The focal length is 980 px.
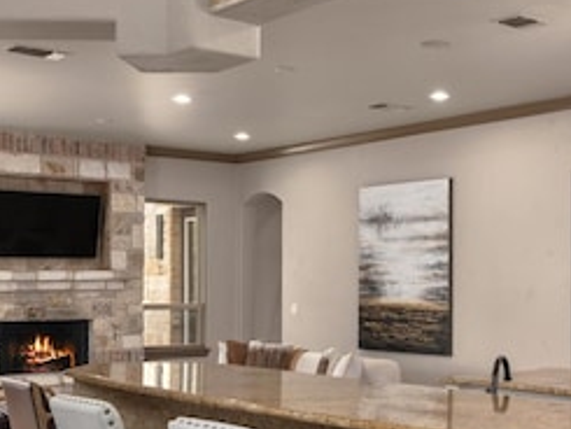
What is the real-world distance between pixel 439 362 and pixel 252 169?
3.71m

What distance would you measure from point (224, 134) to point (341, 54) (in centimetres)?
370

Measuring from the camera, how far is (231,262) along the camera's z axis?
37.7 ft

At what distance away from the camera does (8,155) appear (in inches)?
397

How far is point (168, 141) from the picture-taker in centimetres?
1051

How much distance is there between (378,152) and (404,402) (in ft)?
22.3

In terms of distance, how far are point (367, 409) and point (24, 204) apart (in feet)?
26.2

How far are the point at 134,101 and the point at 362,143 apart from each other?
244cm

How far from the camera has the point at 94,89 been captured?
25.5 feet

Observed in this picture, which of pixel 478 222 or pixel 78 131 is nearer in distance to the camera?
pixel 478 222

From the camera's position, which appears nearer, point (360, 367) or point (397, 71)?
point (397, 71)

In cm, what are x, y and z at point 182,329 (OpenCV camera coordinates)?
(-116, 134, 1155)

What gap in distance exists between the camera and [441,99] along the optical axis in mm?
7724

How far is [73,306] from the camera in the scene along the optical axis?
10372 millimetres

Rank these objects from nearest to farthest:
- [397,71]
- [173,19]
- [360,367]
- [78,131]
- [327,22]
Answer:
[173,19], [327,22], [397,71], [360,367], [78,131]

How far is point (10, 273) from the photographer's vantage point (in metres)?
10.0

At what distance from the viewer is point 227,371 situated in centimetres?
399

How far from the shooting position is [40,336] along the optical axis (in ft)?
33.5

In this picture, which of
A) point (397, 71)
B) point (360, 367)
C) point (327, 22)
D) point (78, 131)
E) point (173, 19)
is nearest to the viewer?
point (173, 19)

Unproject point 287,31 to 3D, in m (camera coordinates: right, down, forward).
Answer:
(0.03, -1.06, 5.81)

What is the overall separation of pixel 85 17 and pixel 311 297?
21.4ft

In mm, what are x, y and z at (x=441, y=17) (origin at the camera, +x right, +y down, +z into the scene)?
(859, -1078, 5361)

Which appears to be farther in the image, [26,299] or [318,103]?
[26,299]
